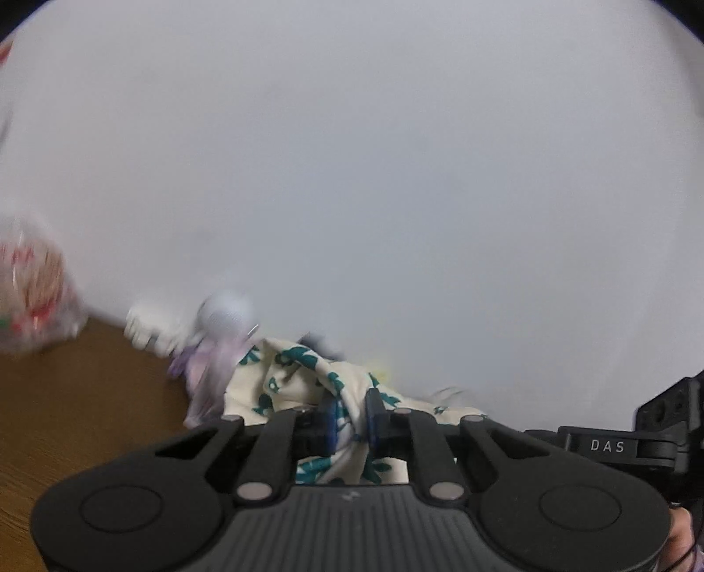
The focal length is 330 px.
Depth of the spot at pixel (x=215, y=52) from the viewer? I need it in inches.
About 11.7 inches
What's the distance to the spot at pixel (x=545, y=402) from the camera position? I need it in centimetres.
About 81.1 centimetres
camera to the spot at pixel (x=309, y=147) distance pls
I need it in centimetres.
About 39.4 centimetres
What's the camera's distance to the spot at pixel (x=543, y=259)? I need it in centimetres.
About 58.0 centimetres
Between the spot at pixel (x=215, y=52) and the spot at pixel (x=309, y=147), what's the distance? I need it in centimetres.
About 20.1 centimetres
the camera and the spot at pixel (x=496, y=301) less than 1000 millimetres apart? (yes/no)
Yes
